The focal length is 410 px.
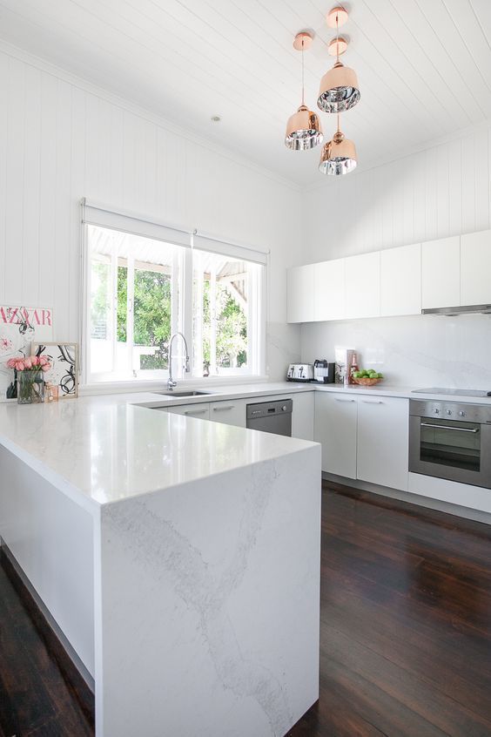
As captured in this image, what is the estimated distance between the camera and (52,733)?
1279 mm

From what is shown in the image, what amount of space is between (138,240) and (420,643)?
3009 mm

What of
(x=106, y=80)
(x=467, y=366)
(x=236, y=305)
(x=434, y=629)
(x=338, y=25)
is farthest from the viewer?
(x=236, y=305)

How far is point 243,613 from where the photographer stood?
1123mm

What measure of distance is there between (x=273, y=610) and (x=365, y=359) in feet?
10.2

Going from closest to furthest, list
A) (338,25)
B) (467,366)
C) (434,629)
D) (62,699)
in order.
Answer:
(62,699)
(434,629)
(338,25)
(467,366)

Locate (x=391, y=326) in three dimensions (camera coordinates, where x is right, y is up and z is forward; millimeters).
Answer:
(1343, 389, 3811)

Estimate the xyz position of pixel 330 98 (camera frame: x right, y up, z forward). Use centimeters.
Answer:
(41, 130, 200)

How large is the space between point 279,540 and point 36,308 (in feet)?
7.03

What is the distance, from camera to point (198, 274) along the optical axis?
3.66 m

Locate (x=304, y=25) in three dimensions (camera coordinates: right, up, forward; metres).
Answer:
(0.32, 1.89, 2.28)

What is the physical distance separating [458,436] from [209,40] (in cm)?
297

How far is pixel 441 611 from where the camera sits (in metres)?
1.86

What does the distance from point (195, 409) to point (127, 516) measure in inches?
75.4

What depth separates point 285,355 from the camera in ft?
14.4

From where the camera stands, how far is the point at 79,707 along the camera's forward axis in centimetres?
137

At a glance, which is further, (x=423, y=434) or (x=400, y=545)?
(x=423, y=434)

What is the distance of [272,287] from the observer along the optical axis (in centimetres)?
423

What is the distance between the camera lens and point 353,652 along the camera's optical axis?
1.60 metres

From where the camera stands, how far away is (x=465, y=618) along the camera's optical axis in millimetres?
1801

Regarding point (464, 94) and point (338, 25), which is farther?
point (464, 94)

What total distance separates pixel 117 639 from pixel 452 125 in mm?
3981

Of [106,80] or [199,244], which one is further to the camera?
[199,244]
